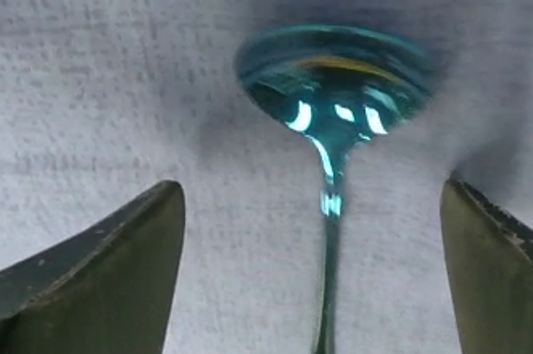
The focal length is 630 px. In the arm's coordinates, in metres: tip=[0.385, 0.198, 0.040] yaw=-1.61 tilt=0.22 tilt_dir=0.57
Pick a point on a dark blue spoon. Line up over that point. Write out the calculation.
Dark blue spoon: pixel (335, 82)
Spot straight below the gripper: (316, 159)
Offset right in the image ≈ 0.004 m
Offset up in the image ≈ 0.027 m
Image right, in the arm's axes = (cos(yaw), sin(yaw)) = (cos(-1.61), sin(-1.61)) = (-0.039, -0.999)
Image up, in the arm's axes = (-sin(yaw), cos(yaw)) = (0.999, -0.039)
Move = offset right * image right + offset up * image up = 0.004 * (-0.039, -0.999) + 0.027 * (0.999, -0.039) = (0.027, -0.005) m
Goal = tip + move = (0.385, 0.198) + (0.027, -0.005) = (0.412, 0.193) m
Distance to move = sqrt(0.027^2 + (-0.005)^2) = 0.027 m
Lined up to begin with (within 0.02 m)? 0.027 >= 0.02, so no
